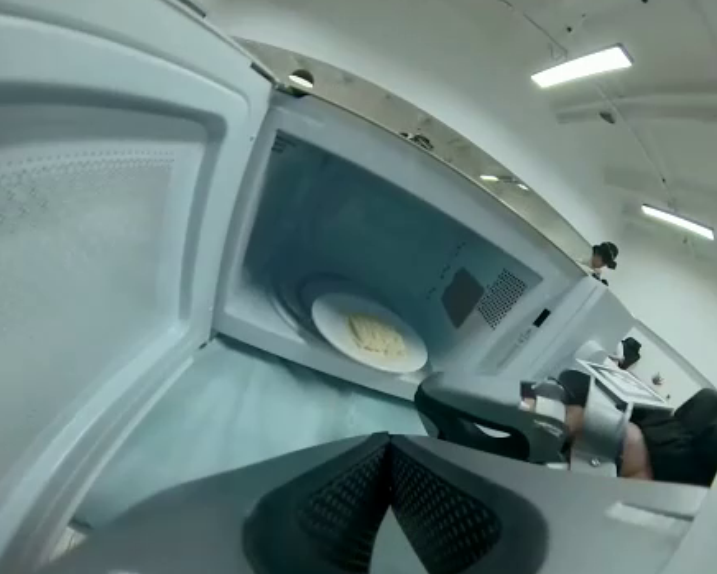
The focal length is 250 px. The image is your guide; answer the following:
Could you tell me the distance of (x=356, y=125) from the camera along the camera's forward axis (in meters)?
0.170

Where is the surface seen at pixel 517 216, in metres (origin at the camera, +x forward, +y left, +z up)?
(0.186, -0.134, 0.064)

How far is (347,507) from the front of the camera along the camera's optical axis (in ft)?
0.209

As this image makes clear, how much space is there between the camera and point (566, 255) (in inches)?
7.64

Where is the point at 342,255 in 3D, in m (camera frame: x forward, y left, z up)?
(0.459, 0.029, 0.058)

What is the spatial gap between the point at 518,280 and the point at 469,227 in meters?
0.110

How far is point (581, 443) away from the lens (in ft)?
0.331

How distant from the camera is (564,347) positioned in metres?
0.200

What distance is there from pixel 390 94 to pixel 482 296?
4.169 meters

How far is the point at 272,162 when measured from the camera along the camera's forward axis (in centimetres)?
19.7

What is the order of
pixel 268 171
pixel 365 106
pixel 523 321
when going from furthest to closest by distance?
pixel 365 106
pixel 523 321
pixel 268 171

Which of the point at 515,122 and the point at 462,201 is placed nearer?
the point at 462,201

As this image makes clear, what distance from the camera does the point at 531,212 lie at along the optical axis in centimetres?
399.1

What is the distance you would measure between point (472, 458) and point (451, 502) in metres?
0.019

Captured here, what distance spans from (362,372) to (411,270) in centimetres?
25.1

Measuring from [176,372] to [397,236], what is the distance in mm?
385

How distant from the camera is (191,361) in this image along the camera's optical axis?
0.212m

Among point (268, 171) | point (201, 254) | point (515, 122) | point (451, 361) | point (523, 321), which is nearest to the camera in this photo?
point (201, 254)

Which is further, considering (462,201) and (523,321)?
(523,321)

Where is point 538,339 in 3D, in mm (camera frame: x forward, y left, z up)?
(226, -197, -55)

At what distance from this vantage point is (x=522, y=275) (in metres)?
0.244

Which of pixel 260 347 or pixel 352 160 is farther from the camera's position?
pixel 260 347

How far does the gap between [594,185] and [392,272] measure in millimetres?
5517
